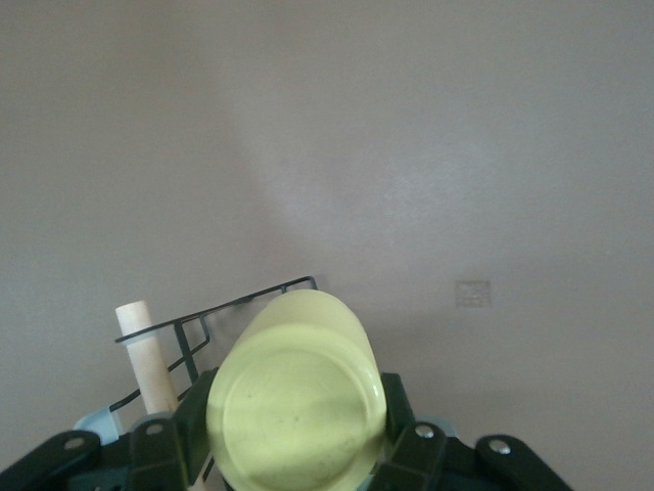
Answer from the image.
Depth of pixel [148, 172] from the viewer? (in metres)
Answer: Pixel [148, 172] sits about 0.37 metres away.
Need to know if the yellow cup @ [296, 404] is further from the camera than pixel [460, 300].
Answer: nope
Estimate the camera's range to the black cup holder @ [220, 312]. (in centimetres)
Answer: 36 centimetres.
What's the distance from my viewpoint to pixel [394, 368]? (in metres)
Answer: Roughly 0.34 metres.
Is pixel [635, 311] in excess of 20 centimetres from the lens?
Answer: yep
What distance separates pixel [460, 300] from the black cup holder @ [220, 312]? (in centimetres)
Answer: About 21 centimetres, straight-line.
